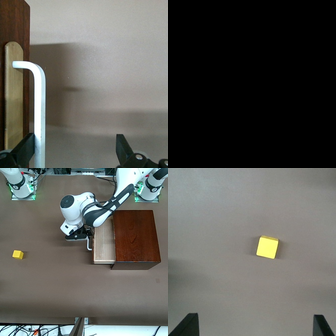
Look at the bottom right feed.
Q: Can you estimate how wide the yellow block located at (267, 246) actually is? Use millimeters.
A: 52
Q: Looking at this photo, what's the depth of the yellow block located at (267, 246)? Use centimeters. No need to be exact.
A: 52
